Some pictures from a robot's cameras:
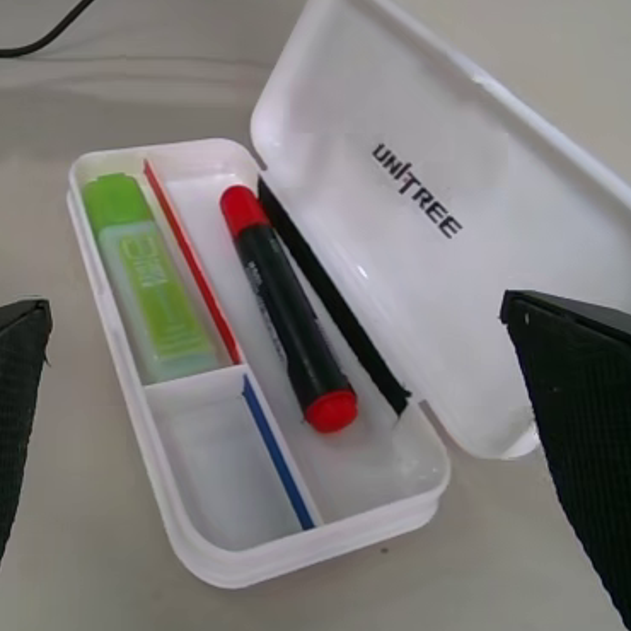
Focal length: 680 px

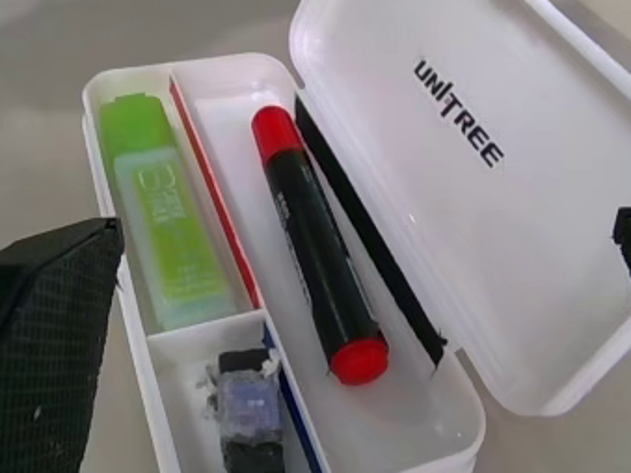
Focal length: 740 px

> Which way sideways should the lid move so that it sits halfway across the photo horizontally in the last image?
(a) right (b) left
(b)
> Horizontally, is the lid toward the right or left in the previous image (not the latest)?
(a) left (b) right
(b)
